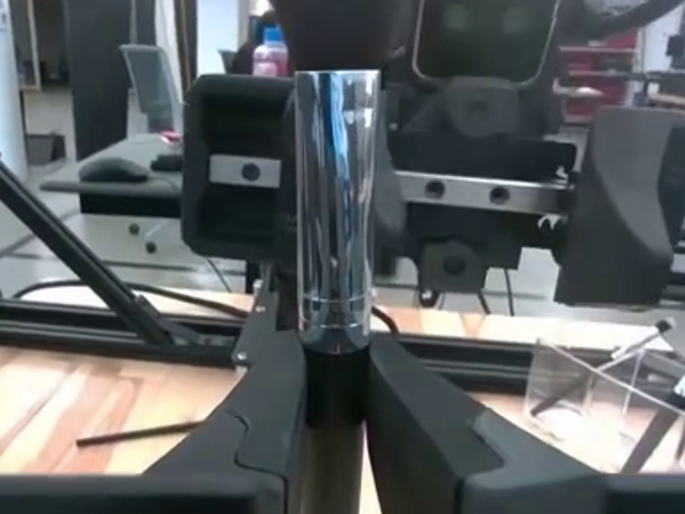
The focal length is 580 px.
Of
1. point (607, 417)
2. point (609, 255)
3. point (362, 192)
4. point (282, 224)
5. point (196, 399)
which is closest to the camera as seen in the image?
point (362, 192)

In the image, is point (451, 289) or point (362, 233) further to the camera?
point (451, 289)

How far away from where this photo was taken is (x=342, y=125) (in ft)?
0.288

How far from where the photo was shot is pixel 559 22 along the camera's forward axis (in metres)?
0.191

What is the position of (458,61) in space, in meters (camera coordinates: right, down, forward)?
(0.038, -0.065, 0.196)

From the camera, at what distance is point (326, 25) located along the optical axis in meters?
0.084

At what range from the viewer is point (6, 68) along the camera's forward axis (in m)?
3.603

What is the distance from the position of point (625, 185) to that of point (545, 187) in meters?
0.039

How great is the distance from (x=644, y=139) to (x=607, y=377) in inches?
13.91

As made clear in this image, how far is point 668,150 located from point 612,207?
3.6 cm

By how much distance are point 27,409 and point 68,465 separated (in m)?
0.088

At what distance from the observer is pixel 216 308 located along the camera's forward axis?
2.149 ft

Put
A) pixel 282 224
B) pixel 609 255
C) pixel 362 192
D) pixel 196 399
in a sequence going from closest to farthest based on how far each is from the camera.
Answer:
pixel 362 192 < pixel 609 255 < pixel 282 224 < pixel 196 399

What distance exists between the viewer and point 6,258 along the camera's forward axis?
9.231 ft

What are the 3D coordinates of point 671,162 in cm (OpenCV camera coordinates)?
(8.9, -2.6, 16.8)

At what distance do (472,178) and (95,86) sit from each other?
3.671 m

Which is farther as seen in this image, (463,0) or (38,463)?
(38,463)

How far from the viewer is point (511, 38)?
19.2cm

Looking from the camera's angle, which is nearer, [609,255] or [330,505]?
[330,505]

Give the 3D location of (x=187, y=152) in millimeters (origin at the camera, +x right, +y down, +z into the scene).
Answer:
(-52, -35, 189)

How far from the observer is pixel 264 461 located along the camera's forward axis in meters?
0.061

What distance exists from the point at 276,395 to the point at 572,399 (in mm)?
468

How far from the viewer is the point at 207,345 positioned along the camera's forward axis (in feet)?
1.828
